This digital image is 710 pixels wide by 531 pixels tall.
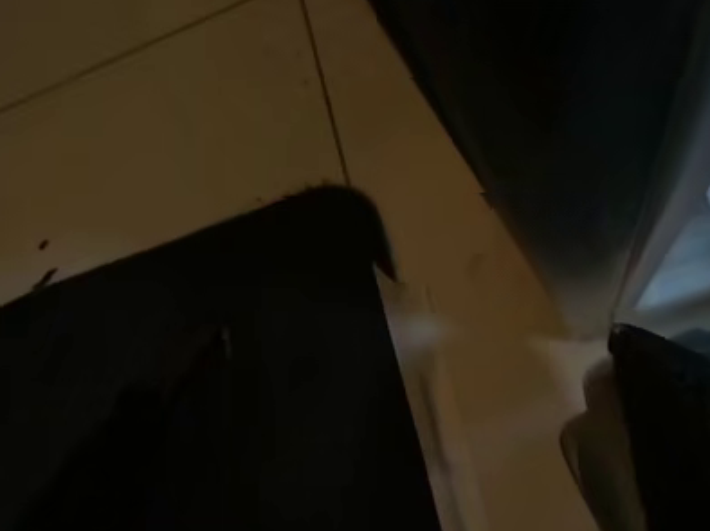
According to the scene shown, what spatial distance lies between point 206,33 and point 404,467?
0.414m

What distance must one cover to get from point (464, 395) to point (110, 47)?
0.472 m

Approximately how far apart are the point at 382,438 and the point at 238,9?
391 millimetres

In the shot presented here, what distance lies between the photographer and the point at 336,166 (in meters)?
0.572

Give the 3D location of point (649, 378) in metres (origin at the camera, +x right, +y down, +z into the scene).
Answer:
(0.038, 0.015, 0.093)

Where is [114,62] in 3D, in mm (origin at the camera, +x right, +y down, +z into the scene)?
(-226, -191, 701)

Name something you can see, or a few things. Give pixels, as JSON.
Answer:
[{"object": "tiled floor", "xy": [72, 117]}]

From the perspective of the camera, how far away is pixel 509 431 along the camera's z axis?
49.1cm

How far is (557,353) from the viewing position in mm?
484

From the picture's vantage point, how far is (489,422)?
0.496 metres

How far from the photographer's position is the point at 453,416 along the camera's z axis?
507 mm

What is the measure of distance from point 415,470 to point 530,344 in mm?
116

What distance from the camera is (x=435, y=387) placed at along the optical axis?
20.24 inches

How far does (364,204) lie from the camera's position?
0.554 metres

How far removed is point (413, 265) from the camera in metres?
0.530
